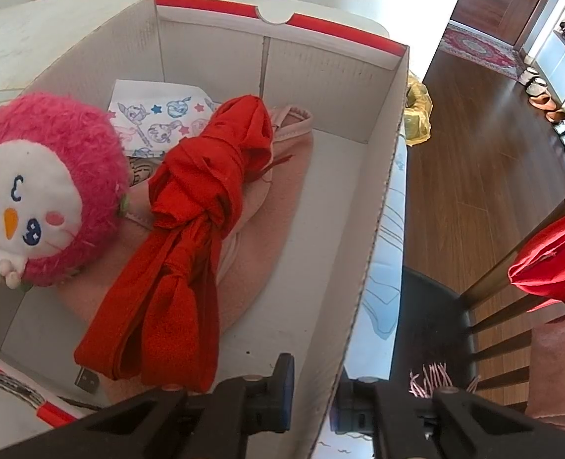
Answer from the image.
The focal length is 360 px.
- How far is the printed white cloth near <155, 112> to the surface at <30, 213> (cm)? Round it.
- 16 cm.
- What distance separates the printed white cloth near <155, 112> from the camera (cm)? Round it.
- 27 cm.
- How distant is the pink plush toy near <41, 196> from the pink cloth near <264, 217> (cm)? Round it.
- 15 cm.
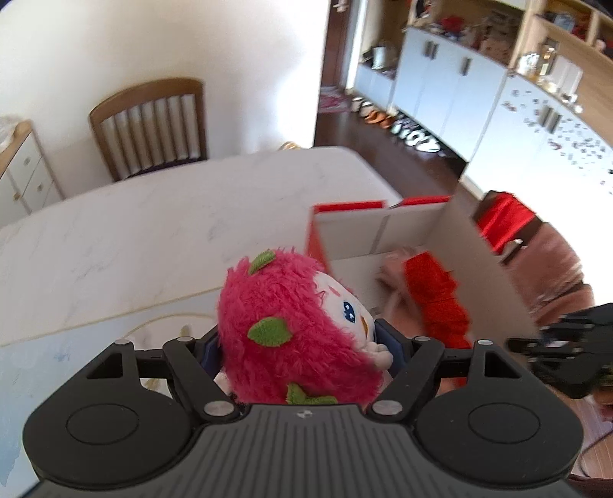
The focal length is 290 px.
- How far is the white marble table near <153, 230> to the fuzzy pink plush doll near <291, 326> (cm)? Round it.
- 39 cm.
- What distance separates the fuzzy pink plush doll near <291, 326> from the camera (cm)? Round it.
- 10 cm.
- How distant is the surface at <118, 264> from the wooden chair near <149, 126> (cm)? Round it.
- 82 cm.
